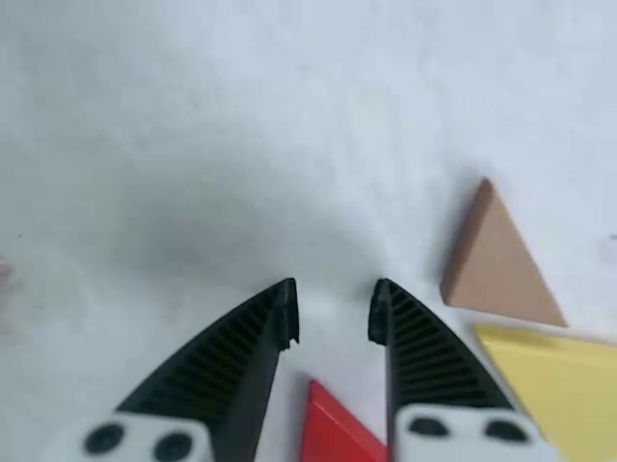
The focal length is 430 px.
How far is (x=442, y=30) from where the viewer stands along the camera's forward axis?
9.0cm

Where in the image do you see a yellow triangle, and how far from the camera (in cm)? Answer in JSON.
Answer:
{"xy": [559, 375], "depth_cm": 12.2}

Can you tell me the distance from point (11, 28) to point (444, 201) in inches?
4.21

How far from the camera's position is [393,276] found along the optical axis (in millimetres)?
119

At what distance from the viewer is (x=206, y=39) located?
0.094 meters

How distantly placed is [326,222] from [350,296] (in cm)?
2.5

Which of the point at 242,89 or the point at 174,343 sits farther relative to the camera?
the point at 174,343

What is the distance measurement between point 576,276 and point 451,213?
0.128 ft

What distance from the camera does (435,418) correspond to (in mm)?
77

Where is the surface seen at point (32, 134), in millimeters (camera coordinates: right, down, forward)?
(-70, -24, 107)

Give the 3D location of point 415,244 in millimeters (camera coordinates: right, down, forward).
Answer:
(26, 4, 114)

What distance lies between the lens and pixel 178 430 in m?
0.073

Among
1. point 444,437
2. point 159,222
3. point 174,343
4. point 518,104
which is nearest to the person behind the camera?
point 444,437

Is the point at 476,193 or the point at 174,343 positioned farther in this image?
the point at 174,343

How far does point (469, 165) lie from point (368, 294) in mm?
44

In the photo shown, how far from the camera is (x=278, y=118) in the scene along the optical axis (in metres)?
0.101

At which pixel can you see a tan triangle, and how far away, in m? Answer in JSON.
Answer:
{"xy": [496, 261], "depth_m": 0.106}

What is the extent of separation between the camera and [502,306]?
11.1cm

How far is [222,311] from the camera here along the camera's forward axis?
12.9 centimetres
